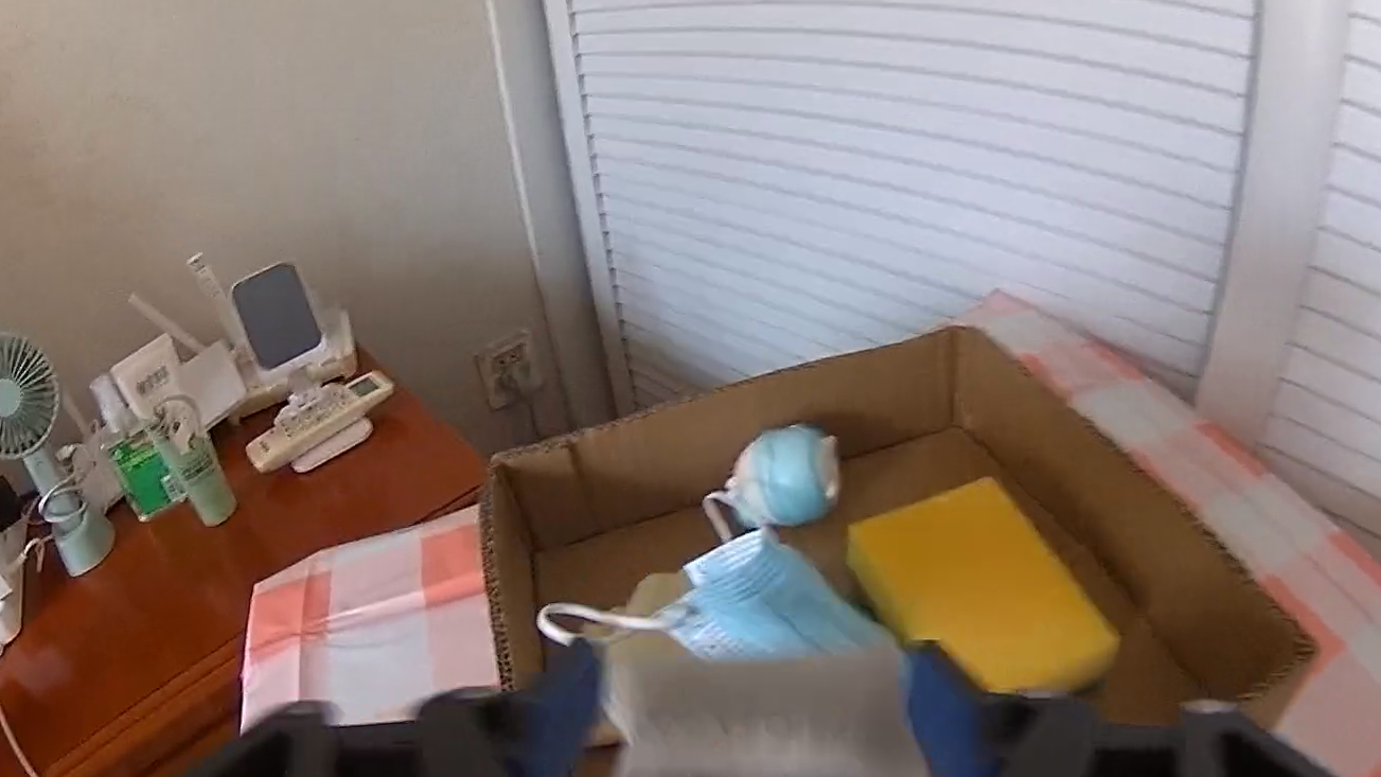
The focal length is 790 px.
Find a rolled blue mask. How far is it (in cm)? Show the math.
Pixel: (789, 477)
Edges: (725, 488), (838, 468)
Size in the image = sqrt((838 - 725)^2 + (488 - 468)^2) = 115 px
Physical size: about 5.2 cm
Depth = focal length * physical size / size in the image = 790 * 5.2 / 115 = 35.7 cm
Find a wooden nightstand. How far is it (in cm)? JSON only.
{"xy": [126, 604], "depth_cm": 44.5}
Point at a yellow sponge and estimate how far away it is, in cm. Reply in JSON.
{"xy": [985, 583], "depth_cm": 28.2}
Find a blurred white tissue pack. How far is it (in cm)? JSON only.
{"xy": [762, 763], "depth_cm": 11.8}
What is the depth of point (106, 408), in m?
0.47
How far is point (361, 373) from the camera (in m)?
0.67
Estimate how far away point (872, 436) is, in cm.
40.4
